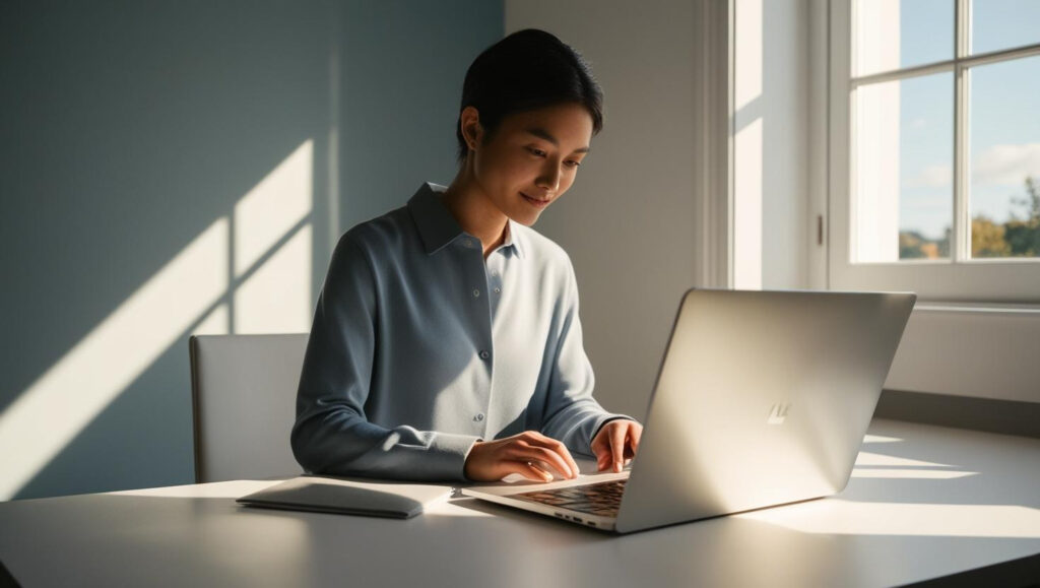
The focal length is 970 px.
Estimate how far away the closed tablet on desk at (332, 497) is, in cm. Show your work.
Edges: (237, 502), (454, 489)
True size ≈ 22.9 cm
Apparent size = √((454 − 237)² + (502 − 489)²) = 217 px
Distance from the camera = focal length × true size / apparent size = 970 × 22.9 / 217 = 102.4 cm
